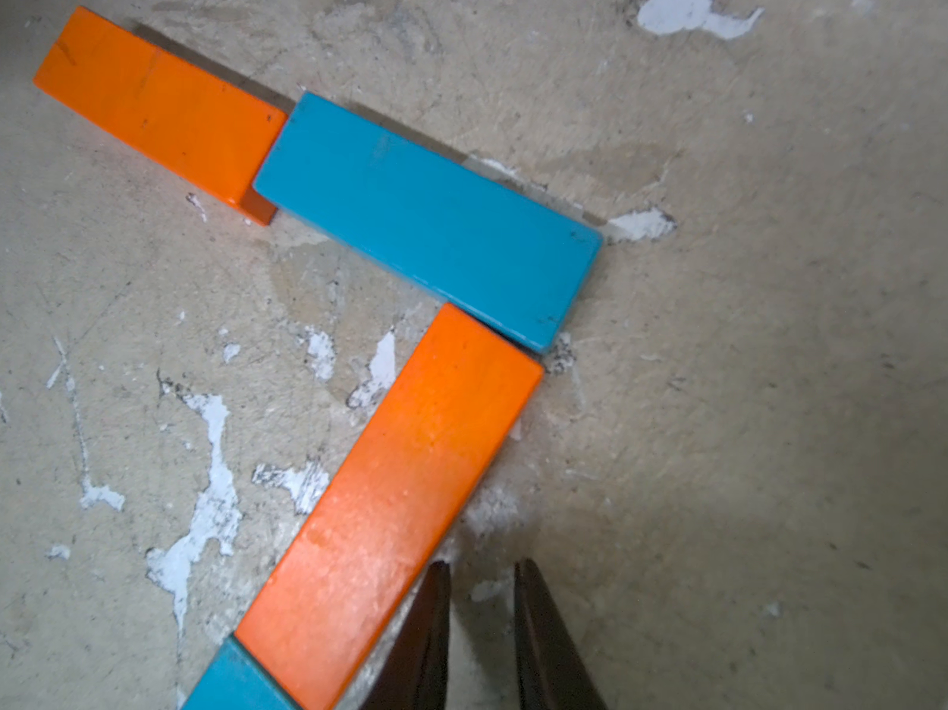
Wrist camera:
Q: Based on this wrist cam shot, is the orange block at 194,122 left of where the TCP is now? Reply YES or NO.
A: YES
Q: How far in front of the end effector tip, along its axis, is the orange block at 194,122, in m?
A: 0.067 m
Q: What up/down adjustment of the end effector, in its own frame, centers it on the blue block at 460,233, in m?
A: 0.069 m up
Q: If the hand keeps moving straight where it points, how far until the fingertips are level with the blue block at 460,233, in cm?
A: 3.7 cm
